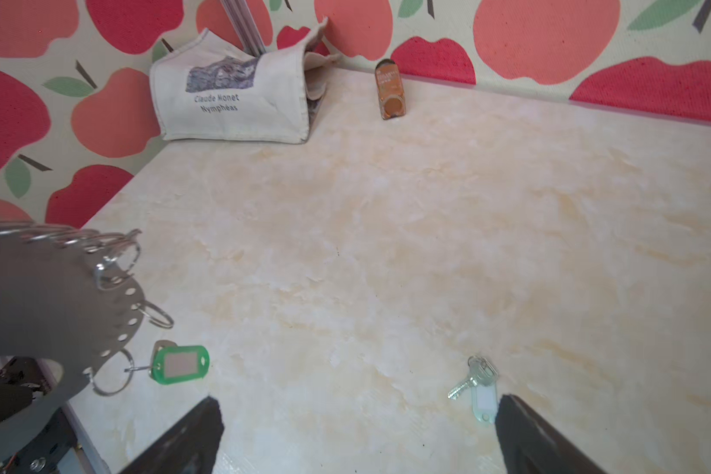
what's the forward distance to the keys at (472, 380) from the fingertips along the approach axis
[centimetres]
14.3 cm.
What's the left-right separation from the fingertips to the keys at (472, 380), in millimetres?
Right 118 mm.
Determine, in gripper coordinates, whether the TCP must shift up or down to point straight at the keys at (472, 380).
Down.
